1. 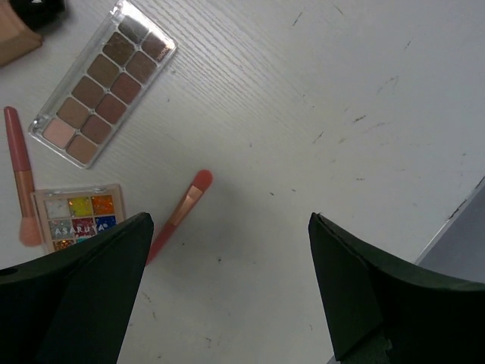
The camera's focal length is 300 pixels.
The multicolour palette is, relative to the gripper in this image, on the left.
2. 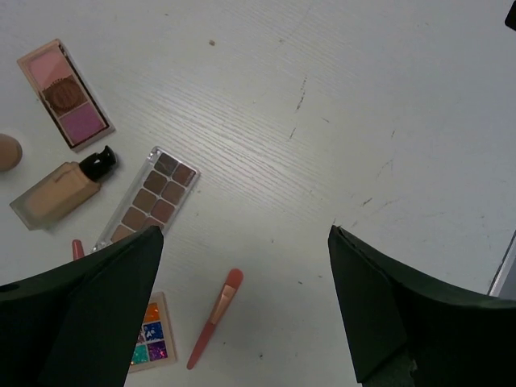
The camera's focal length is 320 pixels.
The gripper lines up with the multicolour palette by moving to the left.
